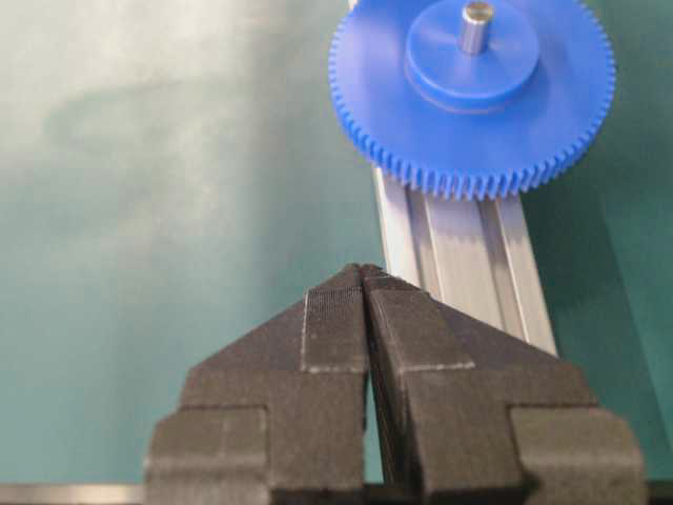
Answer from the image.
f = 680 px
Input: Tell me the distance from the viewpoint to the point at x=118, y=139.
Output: The camera sees the point at x=118, y=139 at a depth of 0.341 metres.
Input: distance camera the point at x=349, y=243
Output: Relative to the camera, the point at x=349, y=243 sits at a depth of 0.309 metres.
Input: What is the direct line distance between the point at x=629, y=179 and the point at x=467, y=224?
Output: The real-world distance between the point at x=629, y=179 and the point at x=467, y=224 is approximately 0.088 metres.
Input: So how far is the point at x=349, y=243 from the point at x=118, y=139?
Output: The direct distance between the point at x=349, y=243 and the point at x=118, y=139 works out to 0.130 metres.
